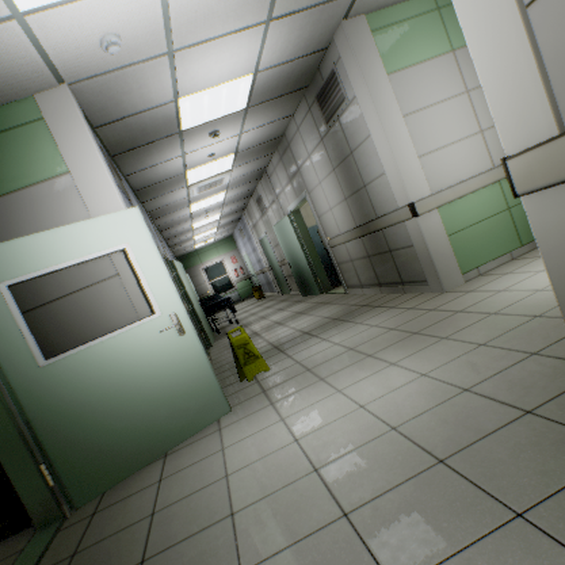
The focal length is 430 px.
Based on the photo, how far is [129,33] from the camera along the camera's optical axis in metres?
3.71

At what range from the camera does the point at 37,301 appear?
394 centimetres

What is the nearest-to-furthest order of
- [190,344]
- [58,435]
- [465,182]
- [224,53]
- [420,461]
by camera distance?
[420,461], [58,435], [190,344], [224,53], [465,182]

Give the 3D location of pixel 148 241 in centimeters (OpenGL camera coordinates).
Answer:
(-117, 34, -389)

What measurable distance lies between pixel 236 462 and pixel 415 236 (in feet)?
11.8

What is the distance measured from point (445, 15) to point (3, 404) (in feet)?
19.8

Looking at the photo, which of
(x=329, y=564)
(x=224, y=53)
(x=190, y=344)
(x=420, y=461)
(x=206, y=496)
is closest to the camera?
(x=329, y=564)

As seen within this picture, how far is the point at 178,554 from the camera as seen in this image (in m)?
2.06

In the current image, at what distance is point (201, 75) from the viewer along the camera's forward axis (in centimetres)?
489

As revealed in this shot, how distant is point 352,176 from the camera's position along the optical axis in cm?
638

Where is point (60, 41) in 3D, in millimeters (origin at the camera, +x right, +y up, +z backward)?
(-1669, 1802, -3470)

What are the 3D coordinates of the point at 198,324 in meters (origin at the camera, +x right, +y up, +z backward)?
(-1.78, -0.93, -9.28)

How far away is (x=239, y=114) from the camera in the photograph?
6480 millimetres

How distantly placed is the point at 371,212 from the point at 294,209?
3.81 metres

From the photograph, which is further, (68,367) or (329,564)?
(68,367)

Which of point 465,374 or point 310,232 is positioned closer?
point 465,374

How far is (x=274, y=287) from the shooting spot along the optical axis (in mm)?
16856

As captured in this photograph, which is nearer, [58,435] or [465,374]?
[465,374]

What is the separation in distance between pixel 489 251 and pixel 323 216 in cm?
352

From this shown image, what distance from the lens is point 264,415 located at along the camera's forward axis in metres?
3.56

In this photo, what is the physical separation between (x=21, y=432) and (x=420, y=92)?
5276 mm

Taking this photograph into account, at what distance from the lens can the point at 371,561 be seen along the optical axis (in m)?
1.49

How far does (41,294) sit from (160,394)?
143 centimetres
